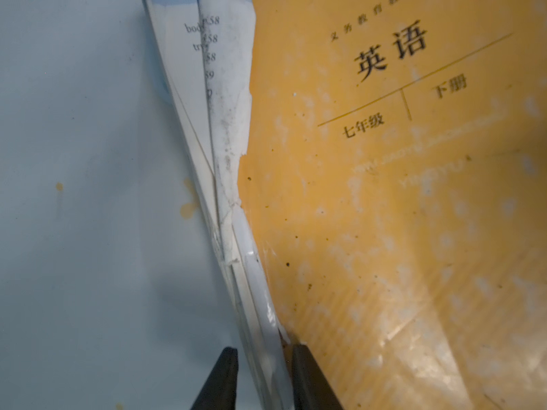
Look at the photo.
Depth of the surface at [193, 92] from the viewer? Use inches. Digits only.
4.1
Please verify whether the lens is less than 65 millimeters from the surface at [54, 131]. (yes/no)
No
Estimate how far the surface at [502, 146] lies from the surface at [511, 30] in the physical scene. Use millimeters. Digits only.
36
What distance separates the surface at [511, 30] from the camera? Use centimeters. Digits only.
8.0
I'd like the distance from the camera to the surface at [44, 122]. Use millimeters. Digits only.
121
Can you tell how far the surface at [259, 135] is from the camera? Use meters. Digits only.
0.094
